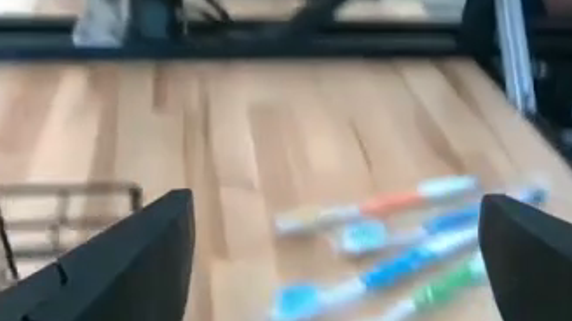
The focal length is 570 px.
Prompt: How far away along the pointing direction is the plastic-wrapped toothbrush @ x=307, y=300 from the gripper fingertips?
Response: The approach-axis offset between the TCP and the plastic-wrapped toothbrush @ x=307, y=300 is 0.205 meters.

